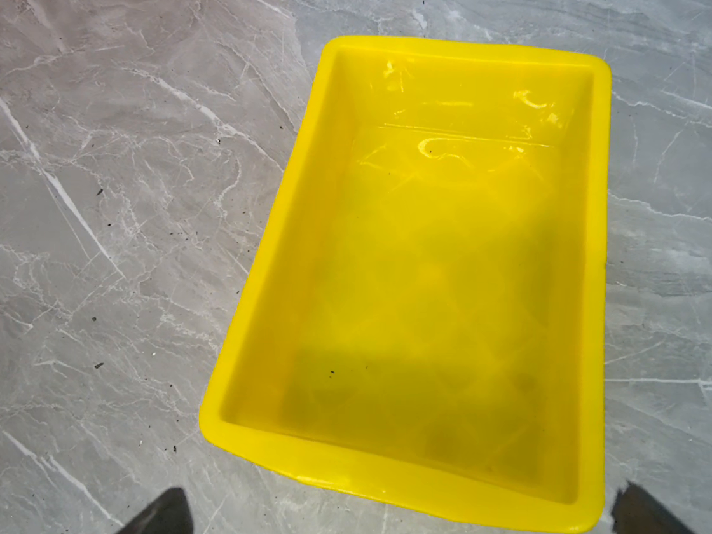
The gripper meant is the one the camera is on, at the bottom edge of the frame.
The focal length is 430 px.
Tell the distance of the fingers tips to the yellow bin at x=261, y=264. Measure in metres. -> roughly 0.160m
